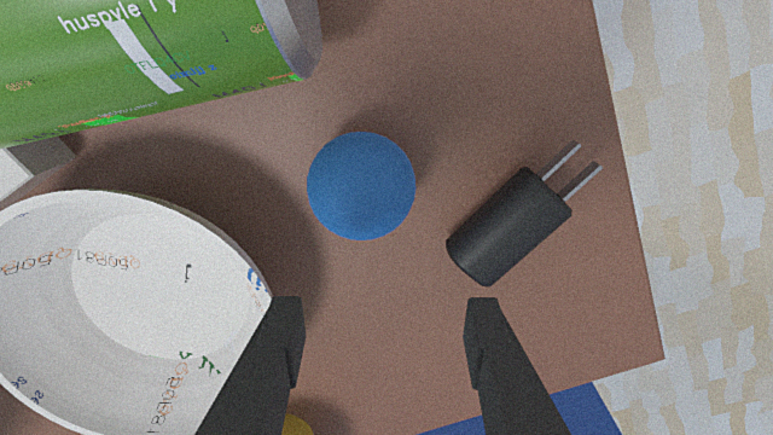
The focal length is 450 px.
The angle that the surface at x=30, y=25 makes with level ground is 17°.
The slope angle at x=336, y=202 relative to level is 23°.
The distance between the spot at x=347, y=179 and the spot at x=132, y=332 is 13.7 centimeters.
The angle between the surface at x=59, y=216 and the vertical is 33°.
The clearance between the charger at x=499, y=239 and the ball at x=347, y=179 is 2.5 centimeters.
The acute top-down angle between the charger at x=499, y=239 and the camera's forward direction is 42°.
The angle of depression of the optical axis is 66°.
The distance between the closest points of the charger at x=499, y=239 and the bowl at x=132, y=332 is 7.0 centimeters.
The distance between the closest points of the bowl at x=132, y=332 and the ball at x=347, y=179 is 2.8 centimeters.
